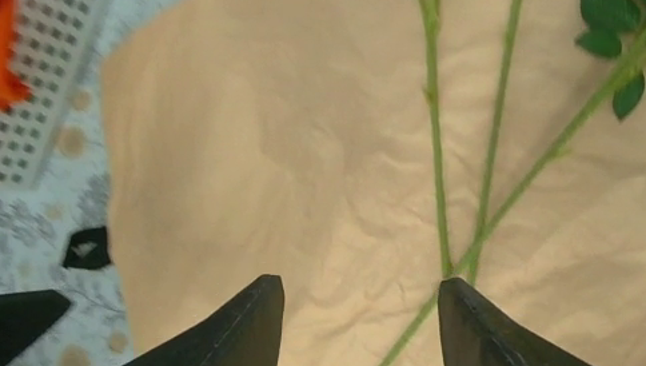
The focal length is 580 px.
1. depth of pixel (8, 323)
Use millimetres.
about 269 millimetres
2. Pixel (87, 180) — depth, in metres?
about 0.534 metres
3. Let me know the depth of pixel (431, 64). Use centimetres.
about 40.7 centimetres
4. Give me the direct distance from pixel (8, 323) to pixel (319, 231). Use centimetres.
about 21.3 centimetres
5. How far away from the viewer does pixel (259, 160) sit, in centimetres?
about 44.8 centimetres
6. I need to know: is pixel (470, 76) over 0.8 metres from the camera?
no
